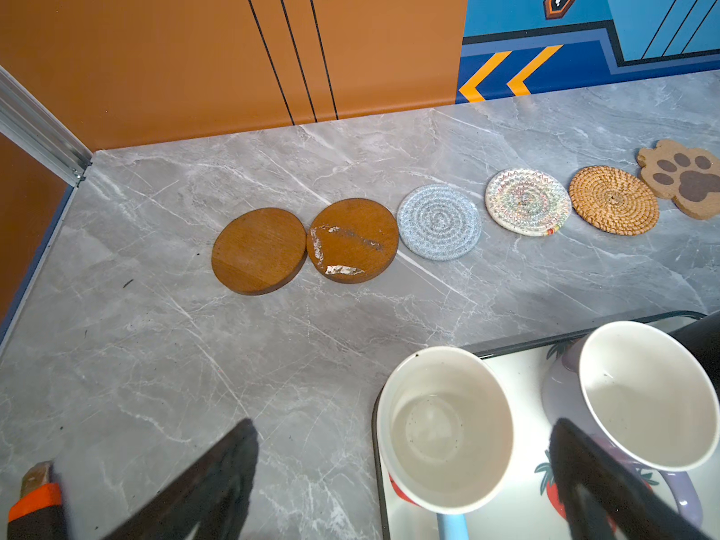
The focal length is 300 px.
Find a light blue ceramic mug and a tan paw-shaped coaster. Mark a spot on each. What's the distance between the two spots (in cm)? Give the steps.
Light blue ceramic mug: at (443, 411), depth ≈ 26.5 cm
Tan paw-shaped coaster: at (683, 175), depth ≈ 40.1 cm
Difference across the image ≈ 40.8 cm
Depth difference = 40.1 - 26.5 = 13.6 cm
Straight-line distance = sqrt(difference across the image^2 + depth difference^2) = sqrt(40.8^2 + 13.6^2) = 43.0 cm
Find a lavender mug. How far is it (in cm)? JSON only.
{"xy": [627, 383], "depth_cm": 26.0}
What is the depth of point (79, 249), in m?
0.374
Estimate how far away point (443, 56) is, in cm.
46.0
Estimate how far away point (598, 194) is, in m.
0.390
